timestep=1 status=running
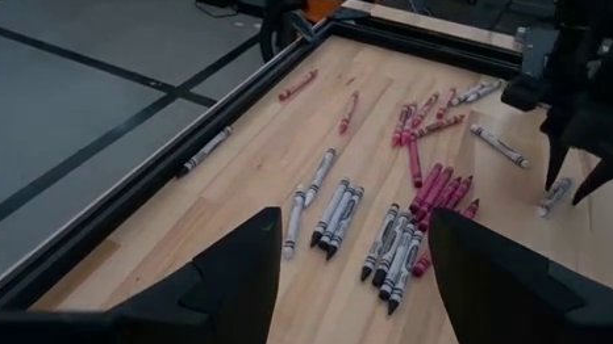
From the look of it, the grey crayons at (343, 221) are 38.3cm from the camera.
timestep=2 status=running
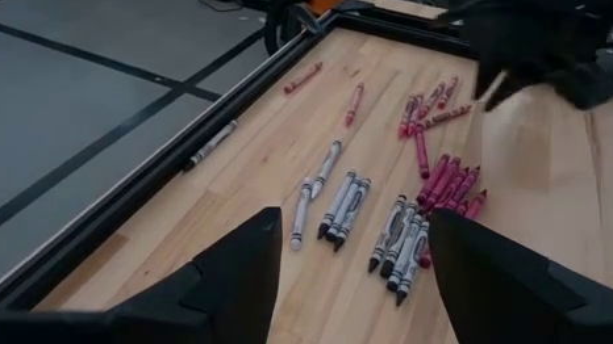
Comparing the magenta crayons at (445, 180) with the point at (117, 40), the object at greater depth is the point at (117, 40).
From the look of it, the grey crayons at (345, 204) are 38.7cm from the camera.
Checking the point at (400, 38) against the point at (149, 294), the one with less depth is the point at (149, 294).
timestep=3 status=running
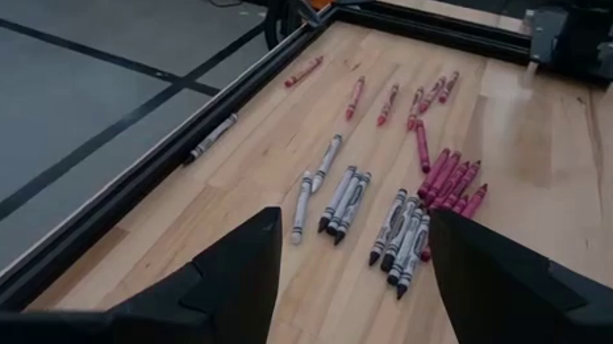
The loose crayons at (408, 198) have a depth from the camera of 38.5cm.
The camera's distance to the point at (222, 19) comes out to 268.3cm.
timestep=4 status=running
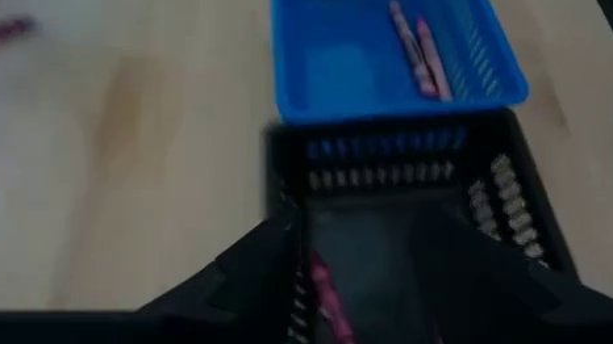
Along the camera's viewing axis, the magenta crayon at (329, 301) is 19.4cm out.
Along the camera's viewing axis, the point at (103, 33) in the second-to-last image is 246.7cm out.
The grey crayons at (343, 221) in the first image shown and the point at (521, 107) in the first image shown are 20.2cm apart.
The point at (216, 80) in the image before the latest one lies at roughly 212.4cm from the camera.
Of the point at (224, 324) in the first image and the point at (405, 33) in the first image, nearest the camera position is the point at (224, 324) in the first image.
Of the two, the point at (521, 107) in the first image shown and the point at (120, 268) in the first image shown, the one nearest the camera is the point at (120, 268) in the first image shown.
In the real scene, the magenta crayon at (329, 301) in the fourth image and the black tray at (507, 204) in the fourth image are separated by 8.9cm, point to point.
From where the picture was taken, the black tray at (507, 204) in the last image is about 18.2cm away.
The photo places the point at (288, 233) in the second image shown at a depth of 36.8cm.
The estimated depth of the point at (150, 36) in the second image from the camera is 252.9cm.
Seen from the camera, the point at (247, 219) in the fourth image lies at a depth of 22.4cm.
